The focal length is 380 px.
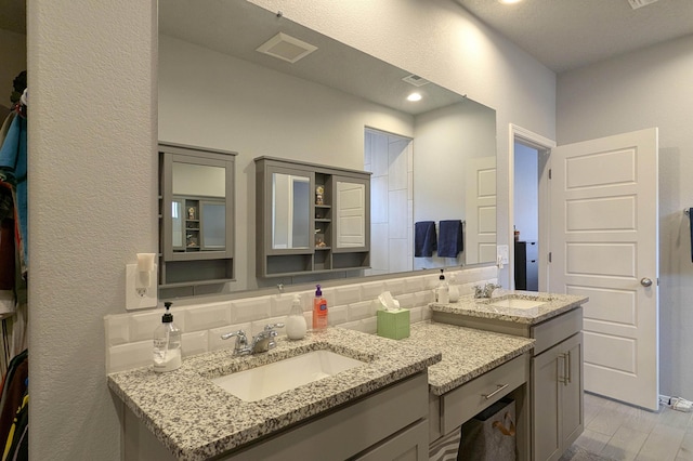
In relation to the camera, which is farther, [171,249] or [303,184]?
[303,184]

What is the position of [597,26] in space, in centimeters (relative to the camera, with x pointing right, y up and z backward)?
(182, 148, -278)

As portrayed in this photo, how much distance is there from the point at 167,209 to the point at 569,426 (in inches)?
92.1

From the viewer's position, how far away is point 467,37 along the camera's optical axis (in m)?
2.54

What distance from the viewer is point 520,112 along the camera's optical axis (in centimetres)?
308

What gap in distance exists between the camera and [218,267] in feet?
4.50

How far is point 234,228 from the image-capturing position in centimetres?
141

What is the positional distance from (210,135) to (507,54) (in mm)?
2541

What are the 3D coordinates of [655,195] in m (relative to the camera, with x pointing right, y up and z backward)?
(2.29, 0.26, -2.83)

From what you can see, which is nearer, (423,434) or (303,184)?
(423,434)

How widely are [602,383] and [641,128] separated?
2.12 m

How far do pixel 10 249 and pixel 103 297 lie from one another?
490mm

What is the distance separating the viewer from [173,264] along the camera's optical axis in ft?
4.17

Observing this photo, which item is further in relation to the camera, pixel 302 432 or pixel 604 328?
pixel 604 328

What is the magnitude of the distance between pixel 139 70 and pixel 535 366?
2.01 metres

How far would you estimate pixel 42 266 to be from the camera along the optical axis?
1.01 m

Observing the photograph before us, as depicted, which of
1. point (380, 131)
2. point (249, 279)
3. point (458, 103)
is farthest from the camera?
point (458, 103)

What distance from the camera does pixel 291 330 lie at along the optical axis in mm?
1425

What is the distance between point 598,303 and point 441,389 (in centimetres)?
260

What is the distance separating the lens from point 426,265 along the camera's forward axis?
2203 millimetres

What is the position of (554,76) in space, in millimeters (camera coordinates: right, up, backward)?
(1966, 1455, -3602)

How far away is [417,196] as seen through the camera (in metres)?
2.18

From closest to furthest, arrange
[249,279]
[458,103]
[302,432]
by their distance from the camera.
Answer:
[302,432]
[249,279]
[458,103]
